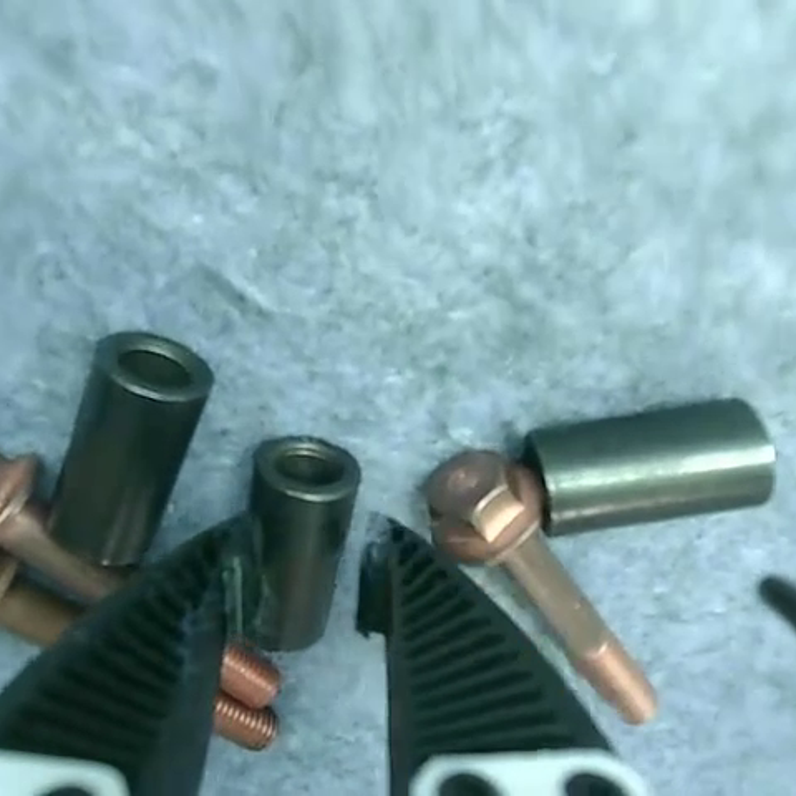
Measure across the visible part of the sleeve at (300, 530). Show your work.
Actual span ≈ 3.5 cm
Opposite edges: (289, 650), (309, 436)
Span in the image = √((309 - 289)² + (650 - 436)²) = 215 px
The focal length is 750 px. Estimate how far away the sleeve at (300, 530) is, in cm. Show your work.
Depth = focal length · actual span / span in the image = 750 · 3.5 / 215 = 12.2 cm
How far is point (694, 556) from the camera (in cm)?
14.0
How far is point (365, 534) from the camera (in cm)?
13.4
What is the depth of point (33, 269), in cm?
11.2
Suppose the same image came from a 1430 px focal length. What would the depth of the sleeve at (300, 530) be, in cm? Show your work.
Depth = focal length · actual span / span in the image = 1430 · 3.5 / 215 = 23.3 cm
